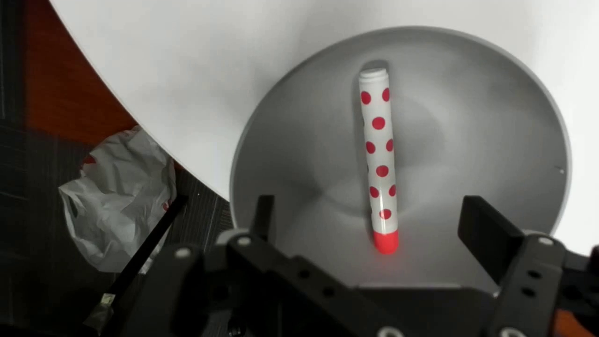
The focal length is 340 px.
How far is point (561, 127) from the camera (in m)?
0.166
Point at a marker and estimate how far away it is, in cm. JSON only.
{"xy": [381, 164], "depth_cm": 21.2}
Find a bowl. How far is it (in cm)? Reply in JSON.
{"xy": [491, 117], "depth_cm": 20.2}
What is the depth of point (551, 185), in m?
0.185
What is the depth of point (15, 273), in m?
1.230
